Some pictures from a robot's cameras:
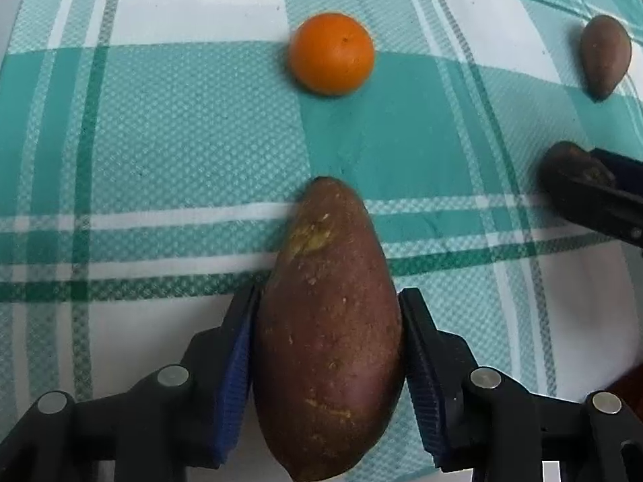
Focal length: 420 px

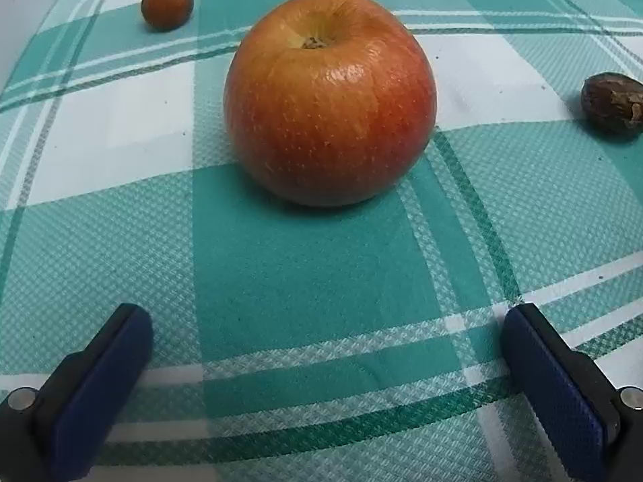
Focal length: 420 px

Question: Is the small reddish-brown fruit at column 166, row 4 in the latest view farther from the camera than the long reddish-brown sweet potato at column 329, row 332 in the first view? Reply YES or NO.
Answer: YES.

